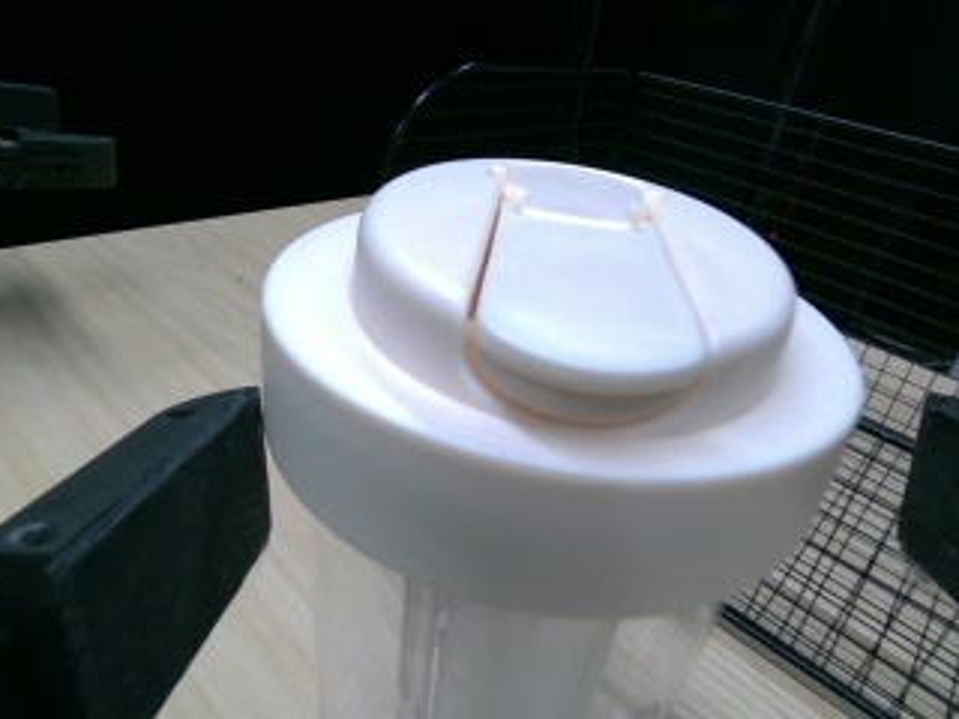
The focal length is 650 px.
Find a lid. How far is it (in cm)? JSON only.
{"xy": [564, 387], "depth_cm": 6.6}
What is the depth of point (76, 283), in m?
0.414
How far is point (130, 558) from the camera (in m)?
0.061
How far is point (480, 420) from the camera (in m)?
0.068
